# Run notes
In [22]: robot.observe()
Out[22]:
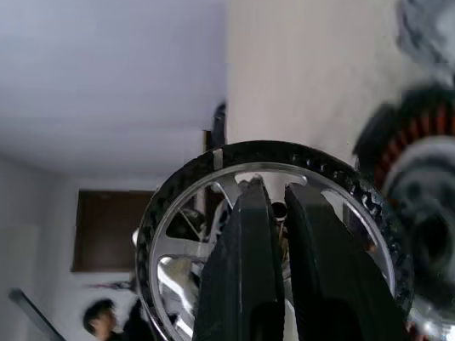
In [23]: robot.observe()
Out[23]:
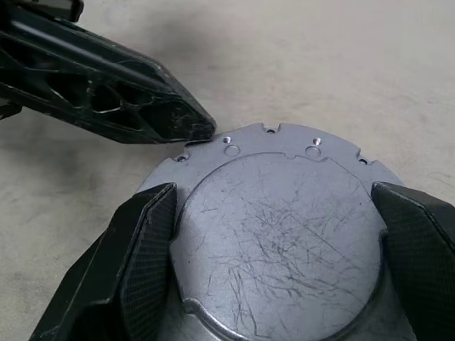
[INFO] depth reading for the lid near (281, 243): 3.4 in
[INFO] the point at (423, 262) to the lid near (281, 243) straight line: 1.3 in
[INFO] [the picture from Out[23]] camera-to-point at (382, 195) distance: 3.7 in
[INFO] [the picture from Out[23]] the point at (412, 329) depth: 3.0 in
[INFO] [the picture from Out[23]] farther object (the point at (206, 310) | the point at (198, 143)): the point at (198, 143)
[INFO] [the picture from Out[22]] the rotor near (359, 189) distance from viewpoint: 4.4 in
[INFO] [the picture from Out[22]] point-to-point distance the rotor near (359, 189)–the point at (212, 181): 2.0 in
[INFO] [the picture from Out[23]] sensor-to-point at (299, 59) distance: 7.1 in
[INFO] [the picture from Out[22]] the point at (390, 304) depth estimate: 2.4 in
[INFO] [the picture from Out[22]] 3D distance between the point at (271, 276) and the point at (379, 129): 5.6 in
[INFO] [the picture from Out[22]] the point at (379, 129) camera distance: 6.9 in
